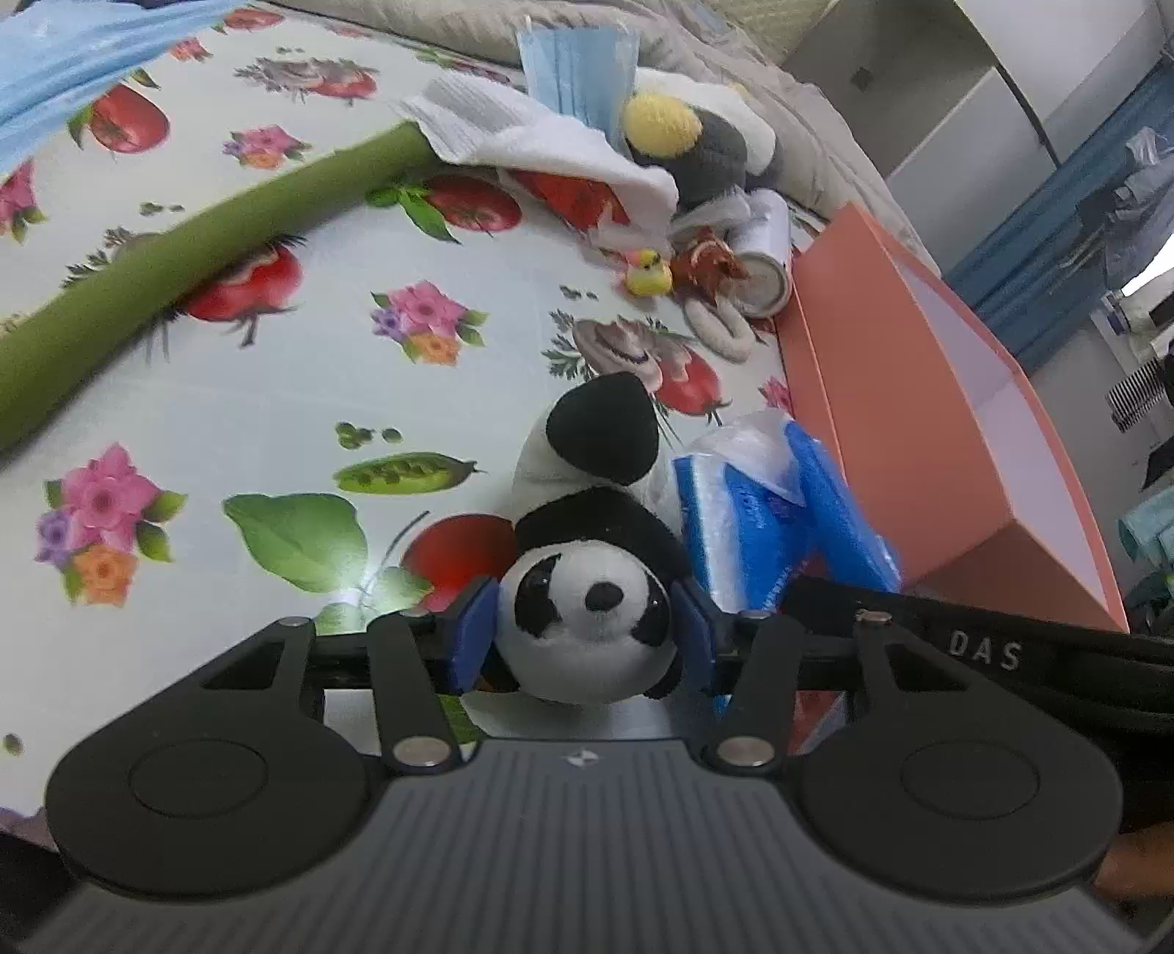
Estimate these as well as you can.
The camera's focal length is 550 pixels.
- From this photo, how wide is the black-and-white panda plush at pixel (x=585, y=634), in cm? Round it. Tell me briefly.
- Something like 5 cm.
- Length of the black-and-white panda plush at pixel (x=585, y=634), in cm? Round it. Tell me briefly.
- 9 cm, roughly.
- Which lies at a shorter distance from the camera: the long green plush stalk at pixel (x=148, y=273) or the pale blue pleated face mask at pixel (x=580, y=71)? Tell me briefly.
- The long green plush stalk is nearer the lens.
